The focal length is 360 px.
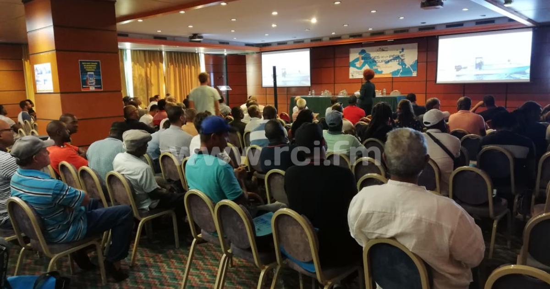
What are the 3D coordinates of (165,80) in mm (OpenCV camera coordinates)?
(-4442, -2587, 14422)

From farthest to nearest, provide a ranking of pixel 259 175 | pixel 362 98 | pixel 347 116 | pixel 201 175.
pixel 362 98, pixel 347 116, pixel 259 175, pixel 201 175

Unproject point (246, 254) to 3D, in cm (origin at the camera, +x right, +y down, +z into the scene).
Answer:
(-18, 72, 233)

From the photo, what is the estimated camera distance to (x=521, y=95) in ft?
33.8

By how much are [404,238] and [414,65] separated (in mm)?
11537

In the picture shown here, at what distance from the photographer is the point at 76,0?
536 centimetres

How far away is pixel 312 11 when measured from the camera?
8297mm

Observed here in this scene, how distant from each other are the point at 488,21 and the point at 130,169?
10.5 meters

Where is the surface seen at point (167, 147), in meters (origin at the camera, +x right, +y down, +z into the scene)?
(-1.30, 0.04, 4.29)

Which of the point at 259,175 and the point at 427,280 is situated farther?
the point at 259,175

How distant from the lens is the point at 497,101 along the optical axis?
1072 cm

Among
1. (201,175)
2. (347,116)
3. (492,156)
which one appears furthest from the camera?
(347,116)

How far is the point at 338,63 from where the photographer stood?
13.7 meters

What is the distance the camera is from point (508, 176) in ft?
11.5

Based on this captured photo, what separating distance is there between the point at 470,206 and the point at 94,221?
3101 mm

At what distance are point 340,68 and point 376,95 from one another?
3159mm

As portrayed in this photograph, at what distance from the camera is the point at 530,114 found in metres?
4.34

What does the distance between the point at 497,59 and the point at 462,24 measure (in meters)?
1.41

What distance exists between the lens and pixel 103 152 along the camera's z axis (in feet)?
11.8

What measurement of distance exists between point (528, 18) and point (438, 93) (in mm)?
3368

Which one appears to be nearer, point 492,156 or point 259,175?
point 492,156

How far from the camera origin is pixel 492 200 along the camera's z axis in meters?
2.88

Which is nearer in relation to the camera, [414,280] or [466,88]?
[414,280]
